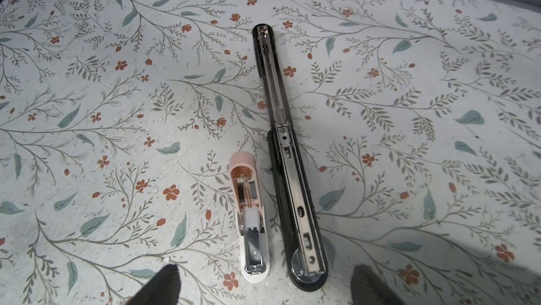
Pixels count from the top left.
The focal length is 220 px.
width of the small pink stapler	2.7 centimeters
the small pink stapler actual length	11.7 centimeters
the small pink stapler distance to camera	18.5 centimeters
